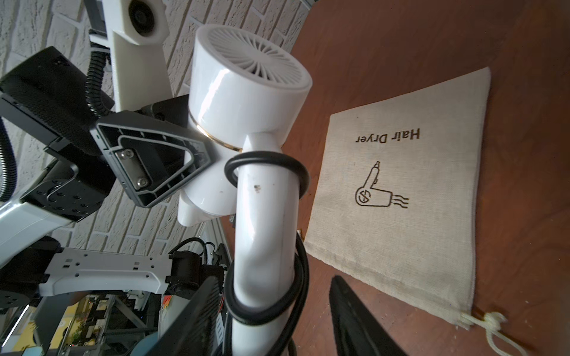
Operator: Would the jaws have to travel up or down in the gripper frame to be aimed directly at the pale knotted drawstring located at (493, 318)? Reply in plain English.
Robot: Go down.
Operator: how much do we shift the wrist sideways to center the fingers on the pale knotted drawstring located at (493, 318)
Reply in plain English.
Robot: About 17.9 cm to the right.
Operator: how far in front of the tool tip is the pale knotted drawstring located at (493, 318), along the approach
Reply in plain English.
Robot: Around 3.8 cm forward.
